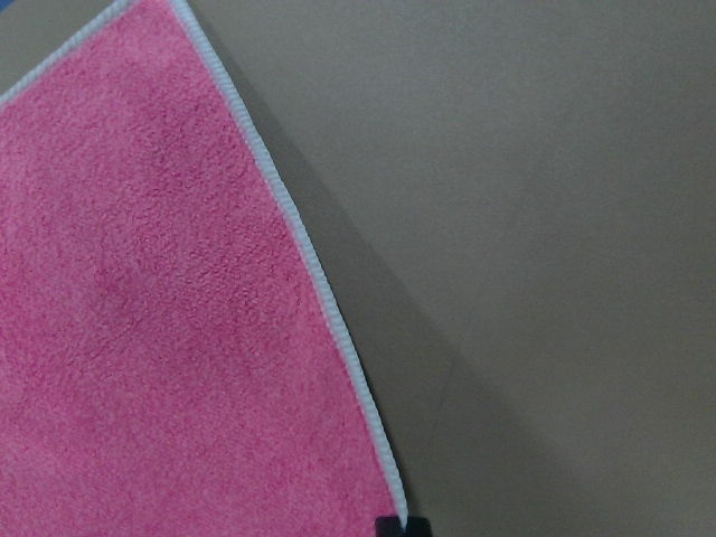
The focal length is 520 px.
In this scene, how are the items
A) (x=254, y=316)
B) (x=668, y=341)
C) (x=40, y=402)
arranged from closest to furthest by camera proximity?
(x=668, y=341)
(x=254, y=316)
(x=40, y=402)

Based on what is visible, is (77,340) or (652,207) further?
(77,340)

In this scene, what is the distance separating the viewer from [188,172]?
0.206 m

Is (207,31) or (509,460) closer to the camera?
(509,460)

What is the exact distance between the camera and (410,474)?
0.189m

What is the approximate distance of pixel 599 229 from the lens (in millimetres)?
175

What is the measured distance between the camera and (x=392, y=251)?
0.191 meters

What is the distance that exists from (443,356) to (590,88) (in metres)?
0.105

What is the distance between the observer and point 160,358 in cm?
20.9

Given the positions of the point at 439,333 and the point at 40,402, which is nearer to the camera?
the point at 439,333

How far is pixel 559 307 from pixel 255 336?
0.112 meters

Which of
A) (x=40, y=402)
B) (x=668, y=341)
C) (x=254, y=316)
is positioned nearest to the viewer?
(x=668, y=341)

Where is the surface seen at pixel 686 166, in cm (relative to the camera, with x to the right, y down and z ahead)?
(10.8, -3.3, 16.9)

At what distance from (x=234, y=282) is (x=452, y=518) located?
0.391 feet

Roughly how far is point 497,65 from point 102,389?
0.658 feet

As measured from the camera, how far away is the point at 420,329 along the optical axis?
18.8cm

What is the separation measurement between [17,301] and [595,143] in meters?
0.240

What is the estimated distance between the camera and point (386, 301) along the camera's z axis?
0.191 metres

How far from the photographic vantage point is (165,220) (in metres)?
0.208

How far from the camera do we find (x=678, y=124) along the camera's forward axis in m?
0.170

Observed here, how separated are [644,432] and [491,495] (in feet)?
0.184

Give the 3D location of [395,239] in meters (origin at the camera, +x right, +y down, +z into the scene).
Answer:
(0.014, -0.010, 0.190)

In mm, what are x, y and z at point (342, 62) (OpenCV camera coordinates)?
(-6, -77, 194)
